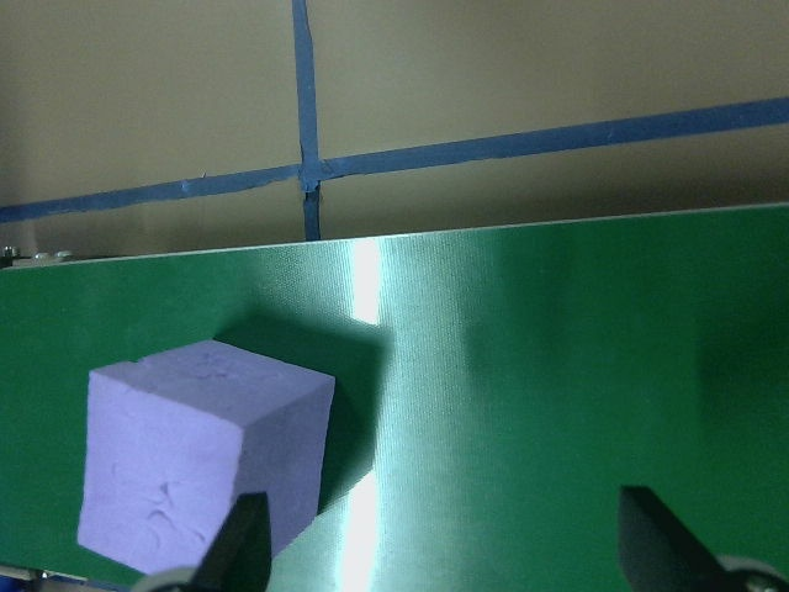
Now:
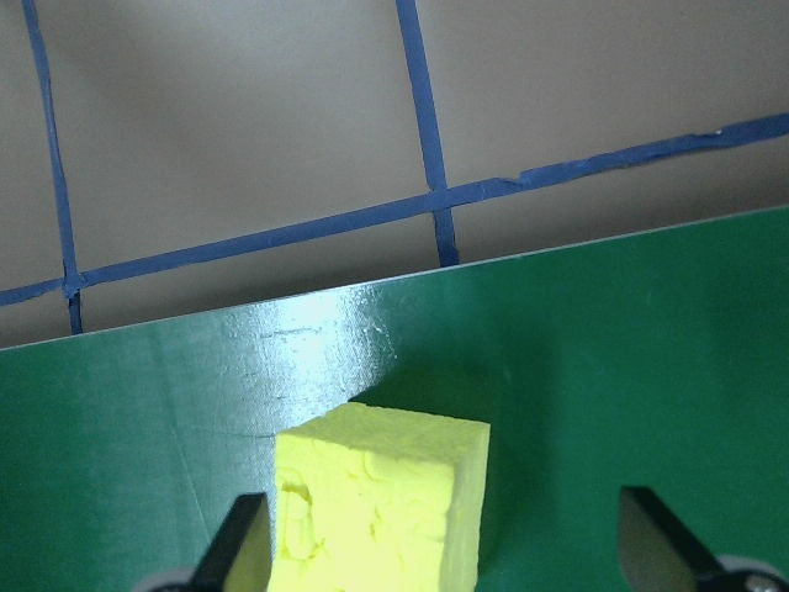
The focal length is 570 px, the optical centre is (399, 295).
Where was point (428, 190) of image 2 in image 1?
out of view
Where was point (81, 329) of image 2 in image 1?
[321, 232]
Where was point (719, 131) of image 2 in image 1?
out of view
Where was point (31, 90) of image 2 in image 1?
out of view
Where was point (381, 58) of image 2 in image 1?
out of view
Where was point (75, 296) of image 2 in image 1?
[316, 190]
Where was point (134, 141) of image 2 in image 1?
out of view
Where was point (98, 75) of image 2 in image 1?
out of view
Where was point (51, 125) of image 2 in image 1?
out of view
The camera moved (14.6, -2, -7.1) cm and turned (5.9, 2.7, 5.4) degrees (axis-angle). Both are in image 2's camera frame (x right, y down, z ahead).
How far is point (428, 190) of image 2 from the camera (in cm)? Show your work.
In image 1: out of view, so can't triangulate
Depth by eye ≈ 29.4 cm
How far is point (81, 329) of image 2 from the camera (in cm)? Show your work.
In image 1: (321, 232)
Lens distortion: small
Without the rotation = (321, 232) rotated by (-5.9, -2.7, -5.4) degrees = (291, 300)
Shift in x = 291 - 81 = 210 px
Pixels from centre = 291 - 399 = -108 px
Depth = (focal length * move right - pixels from centre * move ahead) / shift = (570 * 14.6 - (-108) * (-7.1)) / 210 = (8322 - 766.8) / 210 = 7555.2 / 210 = 36.0 cm
